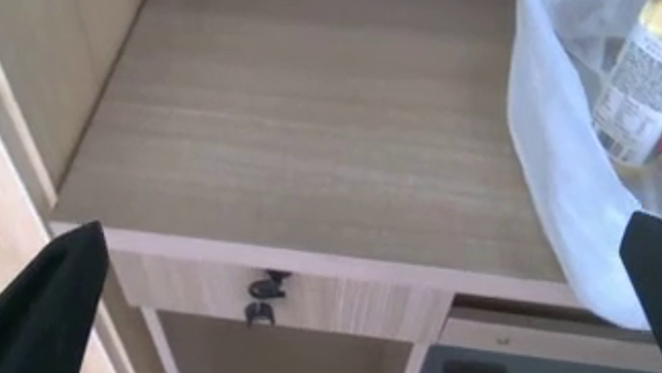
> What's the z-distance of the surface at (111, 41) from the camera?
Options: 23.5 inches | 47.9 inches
23.5 inches
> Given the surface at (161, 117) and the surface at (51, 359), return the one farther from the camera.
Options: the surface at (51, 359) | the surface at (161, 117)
the surface at (161, 117)
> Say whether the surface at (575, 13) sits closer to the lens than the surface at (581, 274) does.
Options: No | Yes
No
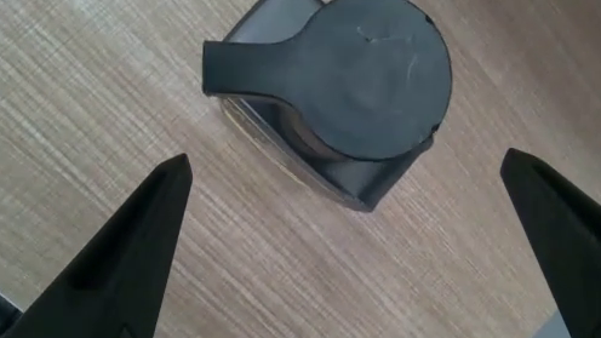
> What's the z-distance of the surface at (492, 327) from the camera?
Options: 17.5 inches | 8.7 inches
8.7 inches
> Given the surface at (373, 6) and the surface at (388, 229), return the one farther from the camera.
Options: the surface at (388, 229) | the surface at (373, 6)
the surface at (388, 229)
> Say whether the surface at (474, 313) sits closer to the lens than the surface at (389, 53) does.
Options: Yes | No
No
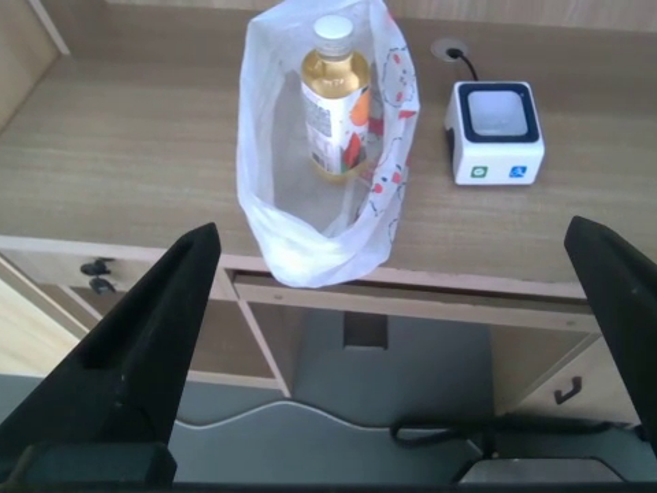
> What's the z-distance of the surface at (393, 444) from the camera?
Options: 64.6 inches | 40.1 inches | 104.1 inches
40.1 inches
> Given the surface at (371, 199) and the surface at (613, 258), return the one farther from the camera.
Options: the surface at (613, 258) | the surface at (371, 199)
the surface at (371, 199)
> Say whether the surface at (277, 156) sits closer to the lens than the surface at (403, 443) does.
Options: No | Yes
Yes
